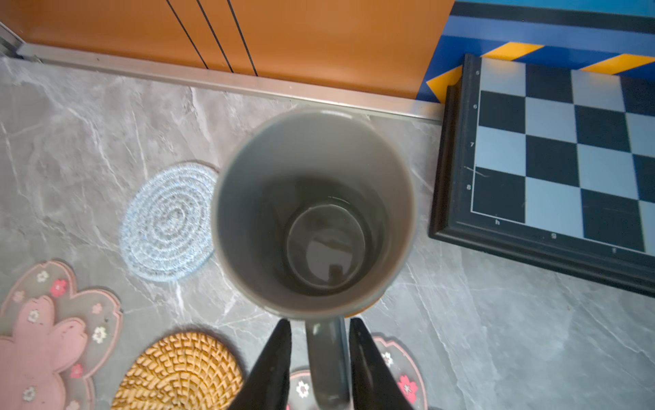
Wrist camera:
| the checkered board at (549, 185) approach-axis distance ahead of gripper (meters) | 0.095 |
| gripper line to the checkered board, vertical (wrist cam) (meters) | up by 0.021 |
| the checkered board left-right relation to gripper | right |
